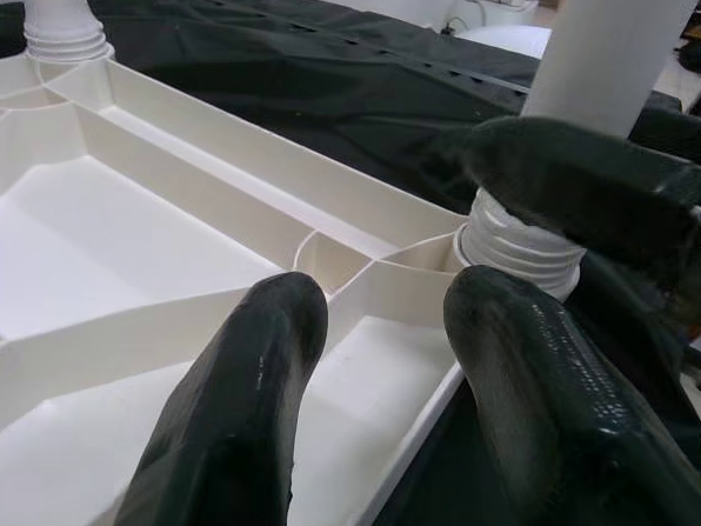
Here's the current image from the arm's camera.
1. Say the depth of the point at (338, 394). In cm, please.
17.2 cm
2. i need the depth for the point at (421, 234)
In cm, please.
22.8 cm
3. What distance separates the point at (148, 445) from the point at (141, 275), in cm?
16.4 cm
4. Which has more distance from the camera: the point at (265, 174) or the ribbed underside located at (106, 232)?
the point at (265, 174)
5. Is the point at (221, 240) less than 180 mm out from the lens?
no
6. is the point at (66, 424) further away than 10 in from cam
no
